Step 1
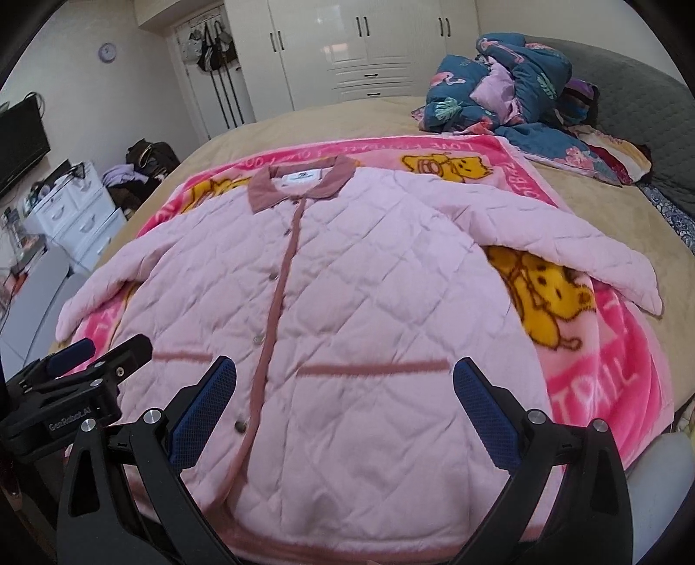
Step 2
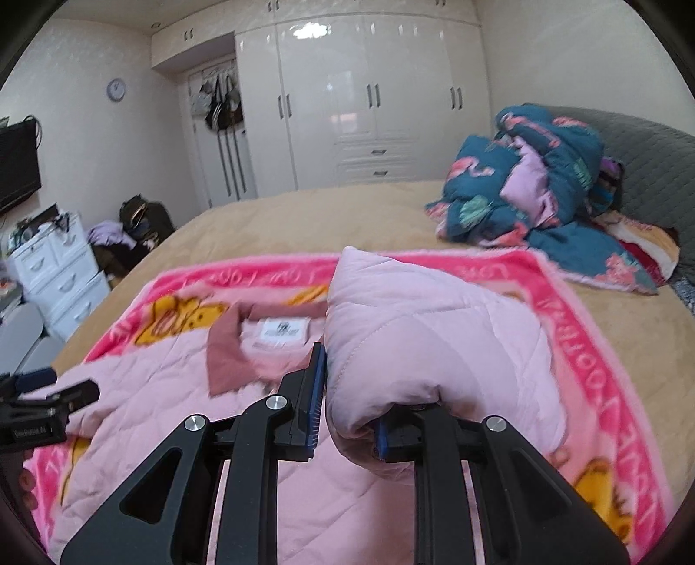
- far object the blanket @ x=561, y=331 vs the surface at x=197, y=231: The surface at x=197, y=231
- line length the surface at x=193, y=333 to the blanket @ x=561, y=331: 64.9 cm
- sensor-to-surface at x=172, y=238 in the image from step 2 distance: 105.5 cm
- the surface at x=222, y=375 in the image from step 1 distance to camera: 9.6 cm
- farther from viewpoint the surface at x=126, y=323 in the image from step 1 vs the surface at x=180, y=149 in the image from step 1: The surface at x=180, y=149 in the image from step 1
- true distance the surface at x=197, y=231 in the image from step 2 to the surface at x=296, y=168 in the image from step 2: 151.4 cm
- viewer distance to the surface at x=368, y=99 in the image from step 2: 196.0 cm
